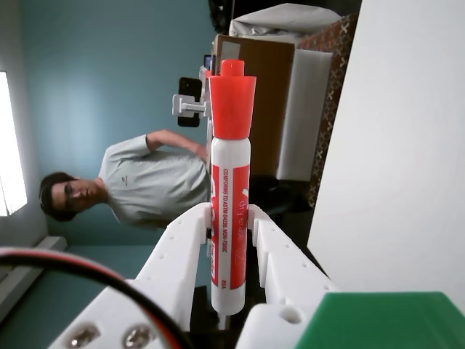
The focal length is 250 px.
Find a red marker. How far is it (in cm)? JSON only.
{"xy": [229, 196], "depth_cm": 13.8}
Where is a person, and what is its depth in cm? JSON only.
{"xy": [138, 181], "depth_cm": 124.6}
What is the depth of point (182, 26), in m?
3.146
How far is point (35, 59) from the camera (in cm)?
299.6
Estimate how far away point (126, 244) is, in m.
3.873
